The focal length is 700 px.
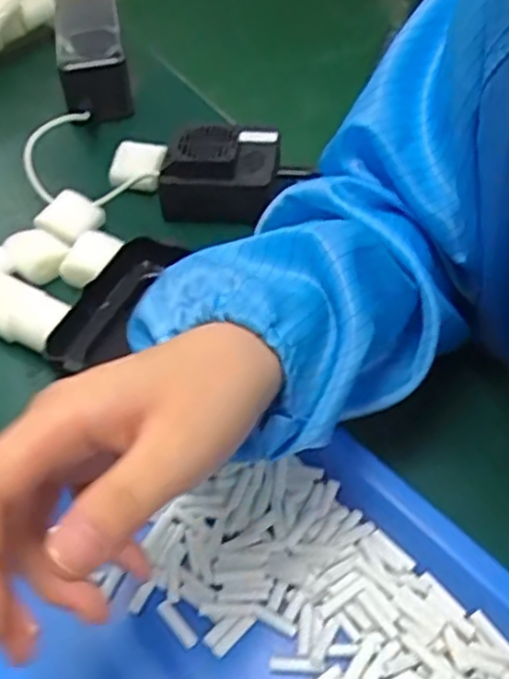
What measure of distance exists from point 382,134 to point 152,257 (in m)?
0.174

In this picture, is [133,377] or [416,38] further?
[416,38]

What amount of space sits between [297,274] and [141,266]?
17.8 cm

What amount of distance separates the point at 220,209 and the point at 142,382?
27.9 centimetres

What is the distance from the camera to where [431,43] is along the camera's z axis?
35.2cm

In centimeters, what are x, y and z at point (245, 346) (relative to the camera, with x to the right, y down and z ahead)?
(-0.4, 0.3, 25.0)

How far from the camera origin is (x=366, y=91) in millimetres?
345

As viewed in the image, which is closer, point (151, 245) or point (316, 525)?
point (316, 525)

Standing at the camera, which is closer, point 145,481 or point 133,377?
point 145,481

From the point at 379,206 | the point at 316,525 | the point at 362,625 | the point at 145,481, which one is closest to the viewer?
the point at 145,481

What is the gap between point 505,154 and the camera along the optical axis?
295mm

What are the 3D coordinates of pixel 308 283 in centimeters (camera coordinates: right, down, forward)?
(2.2, -2.2, 29.3)

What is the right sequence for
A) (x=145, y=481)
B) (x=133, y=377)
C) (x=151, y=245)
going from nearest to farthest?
(x=145, y=481) < (x=133, y=377) < (x=151, y=245)

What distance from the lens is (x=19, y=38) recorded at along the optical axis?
680 mm

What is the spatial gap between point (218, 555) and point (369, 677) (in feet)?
0.269

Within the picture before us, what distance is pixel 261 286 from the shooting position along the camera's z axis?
10.42 inches

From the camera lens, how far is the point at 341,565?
1.001 feet

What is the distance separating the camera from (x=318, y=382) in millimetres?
281

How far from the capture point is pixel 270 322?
0.846 ft

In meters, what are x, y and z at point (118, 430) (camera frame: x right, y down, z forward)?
(-0.042, 0.028, 0.212)

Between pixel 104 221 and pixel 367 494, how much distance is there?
276 mm

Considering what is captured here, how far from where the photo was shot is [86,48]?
1.902 feet
